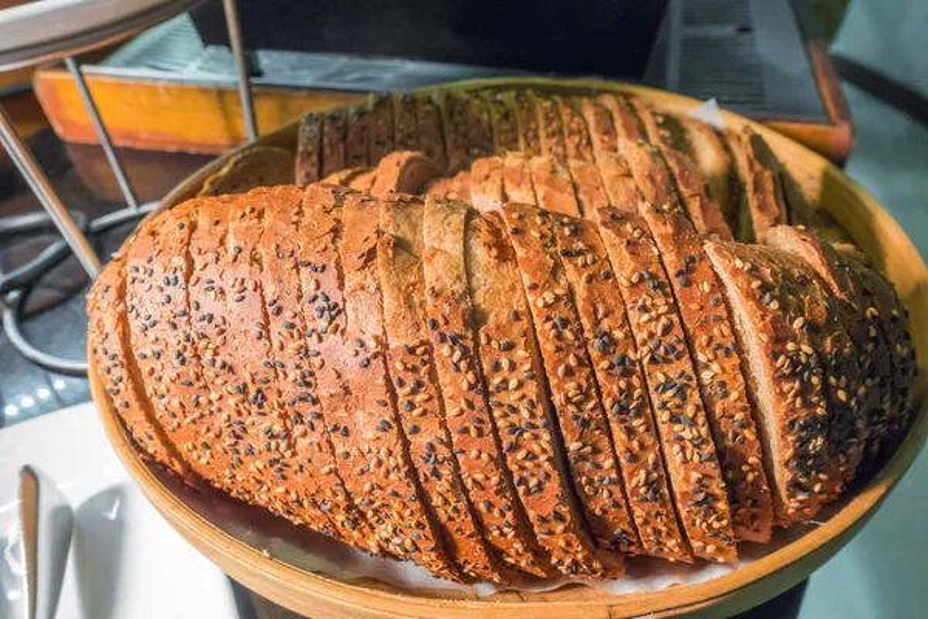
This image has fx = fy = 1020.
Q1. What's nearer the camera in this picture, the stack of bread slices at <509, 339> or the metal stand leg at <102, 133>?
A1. The stack of bread slices.

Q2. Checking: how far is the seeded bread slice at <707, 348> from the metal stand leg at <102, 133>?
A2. approx 0.351 meters

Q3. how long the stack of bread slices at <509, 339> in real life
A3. Around 0.262 meters long.

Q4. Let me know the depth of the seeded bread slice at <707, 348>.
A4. It's roughly 0.317 meters from the lens.

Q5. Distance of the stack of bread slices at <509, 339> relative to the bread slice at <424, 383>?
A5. Roughly 0.029 meters.

